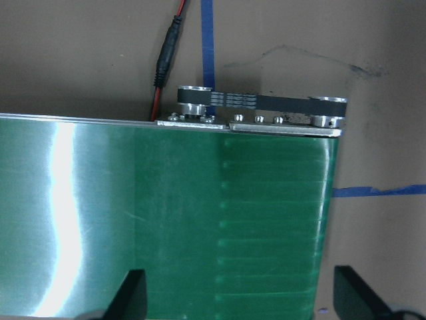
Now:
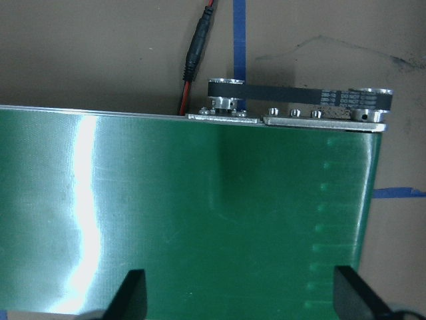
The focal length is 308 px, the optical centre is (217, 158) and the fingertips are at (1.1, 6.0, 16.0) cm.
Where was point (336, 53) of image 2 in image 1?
[299, 62]
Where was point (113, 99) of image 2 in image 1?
[85, 104]
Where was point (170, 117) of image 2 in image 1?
[141, 123]
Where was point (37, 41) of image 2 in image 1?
[6, 47]
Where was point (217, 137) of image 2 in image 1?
[185, 142]
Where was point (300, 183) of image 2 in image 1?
[265, 185]
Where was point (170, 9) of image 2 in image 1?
[140, 18]
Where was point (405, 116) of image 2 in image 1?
[363, 120]
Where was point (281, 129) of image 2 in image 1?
[246, 134]
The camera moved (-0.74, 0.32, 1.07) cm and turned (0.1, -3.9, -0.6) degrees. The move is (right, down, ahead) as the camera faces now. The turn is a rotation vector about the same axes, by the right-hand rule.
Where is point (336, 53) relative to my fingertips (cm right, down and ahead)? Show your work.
Match in image 1: (299, 62)
Lens distortion: small
Without the rotation = (299, 62) rotated by (-0.1, 3.9, 0.6) degrees = (323, 62)
Disparity in x = 323 − 336 = -13 px
Pixels from centre = 323 − 217 = 106 px
Depth = (focal length × move right − pixels from centre × move ahead) / disparity = (308 × (-0.74) − 106 × 1.07) / (-13) = (-227.92 − 113.42) / (-13) = -341.34 / (-13) = 26.3 cm
Right of the camera = (x − centre x) × depth / focal length = (336 − 217) × 26.3 / 308 = 10.2 cm
Down from the camera = (y − centre y) × depth / focal length = (53 − 158) × 26.3 / 308 = -9.0 cm
From the fingertips = (right, down, depth) − fingertips = (10.2, -9.0, 26.3) − (1.1, 6.0, 16.0) = (9.1, -15.0, 10.3) cm
Between the fingers? no
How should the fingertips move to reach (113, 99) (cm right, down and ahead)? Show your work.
Match in image 1: (85, 104)
Lens distortion: small
Without the rotation = (85, 104) rotated by (-0.1, 3.9, 0.6) degrees = (110, 105)
Disparity in y = 105 − 99 = 6 px, too small to triangulate
Depth by eye ≈ 26.6 cm
Right of the camera = (x − centre x) × depth / focal length = (113 − 217) × 26.6 / 308 = -9.0 cm
Down from the camera = (y − centre y) × depth / focal length = (99 − 158) × 26.6 / 308 = -5.1 cm
From the fingertips = (right, down, depth) − fingertips = (-9.0, -5.1, 26.6) − (1.1, 6.0, 16.0) = (-10.1, -11.1, 10.6) cm
Between the fingers? no
